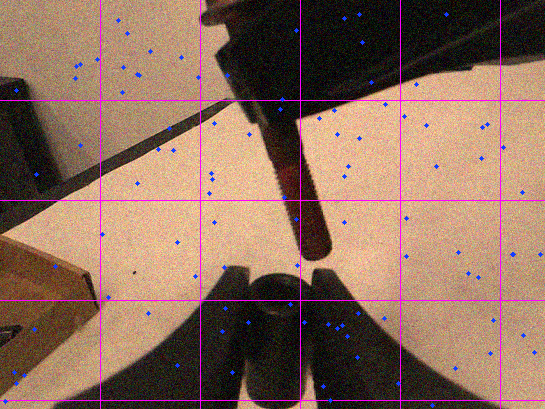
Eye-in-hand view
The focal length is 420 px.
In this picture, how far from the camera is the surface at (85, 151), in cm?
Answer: 130.7 centimeters.
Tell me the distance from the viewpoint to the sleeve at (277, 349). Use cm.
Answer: 10.6 centimeters.
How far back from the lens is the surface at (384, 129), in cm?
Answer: 63.7 centimeters.
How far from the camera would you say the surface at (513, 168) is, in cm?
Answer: 49.8 centimeters.
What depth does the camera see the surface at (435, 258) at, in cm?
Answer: 38.1 centimeters.
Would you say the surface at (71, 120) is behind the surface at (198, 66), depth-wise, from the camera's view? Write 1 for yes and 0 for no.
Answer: 1
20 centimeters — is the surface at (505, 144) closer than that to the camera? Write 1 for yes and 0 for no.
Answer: 0
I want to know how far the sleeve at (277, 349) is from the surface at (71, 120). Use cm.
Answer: 132.6 centimeters.
